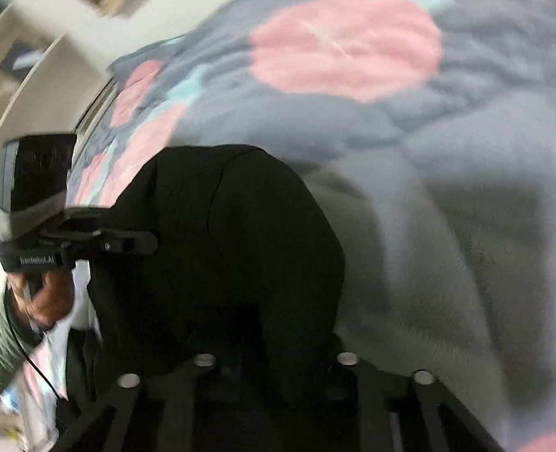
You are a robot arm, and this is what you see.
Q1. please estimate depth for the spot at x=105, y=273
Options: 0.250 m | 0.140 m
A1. 0.140 m

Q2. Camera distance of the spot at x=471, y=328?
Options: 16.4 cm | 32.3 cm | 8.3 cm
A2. 8.3 cm

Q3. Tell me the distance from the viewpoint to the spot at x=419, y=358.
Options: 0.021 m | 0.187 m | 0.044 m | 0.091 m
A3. 0.091 m

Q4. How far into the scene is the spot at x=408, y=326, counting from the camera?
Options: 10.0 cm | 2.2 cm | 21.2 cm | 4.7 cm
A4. 10.0 cm

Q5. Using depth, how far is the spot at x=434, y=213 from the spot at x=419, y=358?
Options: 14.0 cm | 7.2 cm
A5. 7.2 cm

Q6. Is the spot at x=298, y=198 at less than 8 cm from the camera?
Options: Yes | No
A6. No

